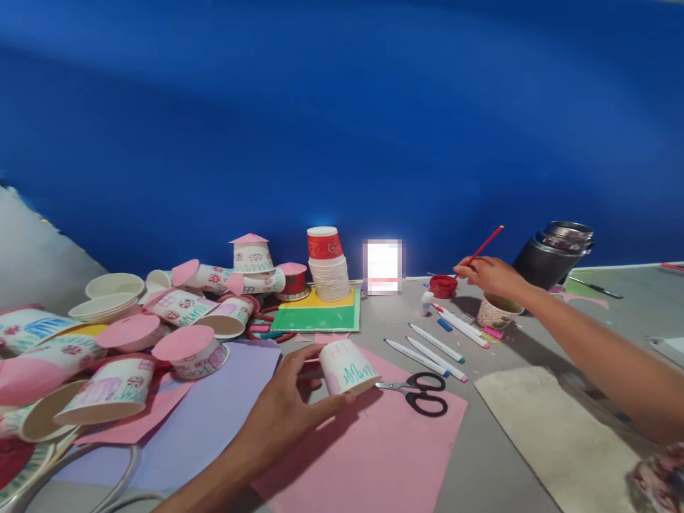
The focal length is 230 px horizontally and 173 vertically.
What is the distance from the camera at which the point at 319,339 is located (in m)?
0.40

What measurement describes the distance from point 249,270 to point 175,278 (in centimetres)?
12.0

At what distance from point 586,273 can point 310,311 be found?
0.74 metres

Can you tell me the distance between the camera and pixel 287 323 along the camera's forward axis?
1.420ft

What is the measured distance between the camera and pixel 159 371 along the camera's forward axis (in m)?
0.37

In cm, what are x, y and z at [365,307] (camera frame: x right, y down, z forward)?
(5.0, 14.5, 48.1)

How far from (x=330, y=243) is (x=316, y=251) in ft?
0.11

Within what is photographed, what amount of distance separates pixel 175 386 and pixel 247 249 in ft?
0.91

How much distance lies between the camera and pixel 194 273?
0.42m

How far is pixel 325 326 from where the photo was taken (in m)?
0.42

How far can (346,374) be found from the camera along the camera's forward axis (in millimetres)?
268

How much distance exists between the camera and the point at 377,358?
14.08 inches

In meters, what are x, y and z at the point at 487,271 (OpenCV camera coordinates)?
(0.235, 0.034, 0.337)

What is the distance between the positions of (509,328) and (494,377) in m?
0.14

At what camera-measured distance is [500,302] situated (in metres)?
0.39

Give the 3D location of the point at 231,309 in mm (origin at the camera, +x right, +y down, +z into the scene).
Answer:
(-175, 114, 399)

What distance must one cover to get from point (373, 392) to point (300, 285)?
0.28 m

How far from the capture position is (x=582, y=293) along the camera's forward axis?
0.46 m
